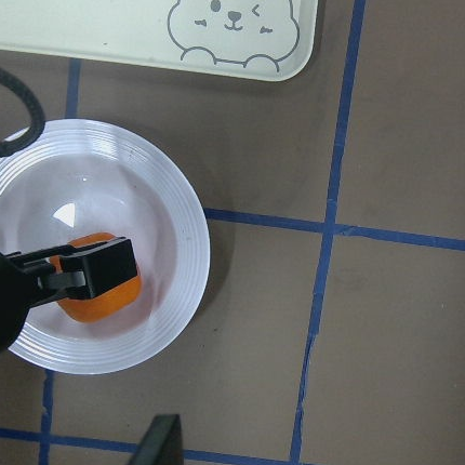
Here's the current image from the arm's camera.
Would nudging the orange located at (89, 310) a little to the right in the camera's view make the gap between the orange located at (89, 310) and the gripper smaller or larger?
smaller
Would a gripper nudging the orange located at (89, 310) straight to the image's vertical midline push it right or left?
right
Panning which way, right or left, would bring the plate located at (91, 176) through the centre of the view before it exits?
left
